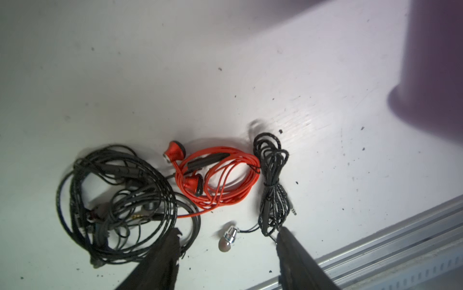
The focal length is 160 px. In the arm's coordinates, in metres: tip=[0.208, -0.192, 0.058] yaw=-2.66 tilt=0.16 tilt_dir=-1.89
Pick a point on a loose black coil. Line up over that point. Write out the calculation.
Loose black coil: pixel (117, 191)
Where the gripper would land: (223, 190)
Offset right in the picture: about -0.085 m
Offset up in the picture: about 0.000 m
Picture right, in the arm's axes = (cos(yaw), sin(yaw)) = (cos(-2.66), sin(-2.66)) = (-0.886, -0.463)
Picture up, in the arm's axes = (-sin(yaw), cos(yaw)) = (0.463, -0.886)
Move = offset right * picture right + offset up * picture up = -0.085 * (-0.886, -0.463) + 0.000 * (0.463, -0.886) = (0.075, 0.039) m
New position = tip + move = (0.208, -0.192) + (0.075, 0.039) = (0.283, -0.153) m
Distance to move = sqrt(0.075^2 + 0.039^2) = 0.085 m
Lined up before moving (within 0.02 m)? 0.085 >= 0.02, so no
